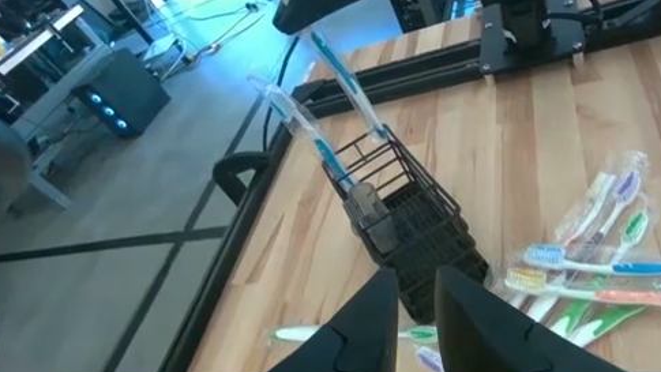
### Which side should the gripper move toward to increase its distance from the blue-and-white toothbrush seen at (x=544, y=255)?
left

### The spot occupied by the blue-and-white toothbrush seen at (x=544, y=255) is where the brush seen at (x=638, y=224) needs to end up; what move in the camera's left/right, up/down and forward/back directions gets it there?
left: 8.1 centimeters, down: 2.4 centimeters and back: 0.9 centimeters

